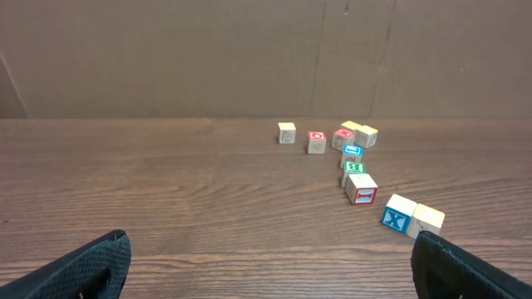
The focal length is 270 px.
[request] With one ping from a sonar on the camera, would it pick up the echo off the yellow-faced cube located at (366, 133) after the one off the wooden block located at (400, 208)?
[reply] yes
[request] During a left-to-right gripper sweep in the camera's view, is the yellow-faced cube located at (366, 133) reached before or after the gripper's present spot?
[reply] after
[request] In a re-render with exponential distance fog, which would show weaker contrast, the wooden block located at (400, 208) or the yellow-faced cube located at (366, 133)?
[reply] the yellow-faced cube
